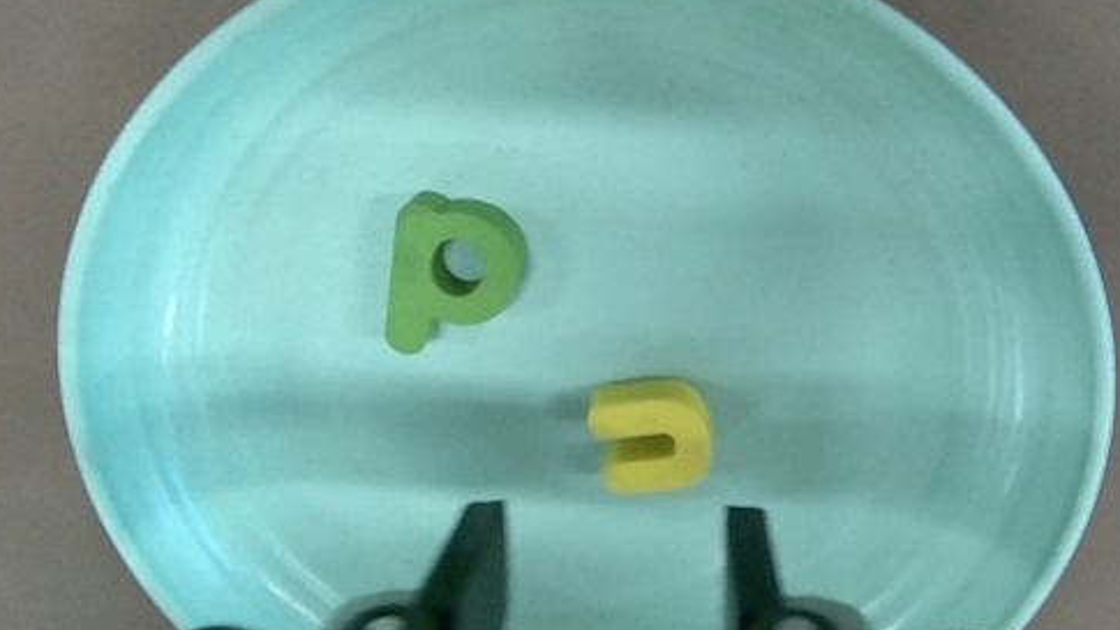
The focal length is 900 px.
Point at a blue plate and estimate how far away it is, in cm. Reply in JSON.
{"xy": [781, 208], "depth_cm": 17.1}
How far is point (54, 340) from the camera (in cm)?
19.1
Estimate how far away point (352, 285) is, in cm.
17.8
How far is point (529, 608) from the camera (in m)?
0.208
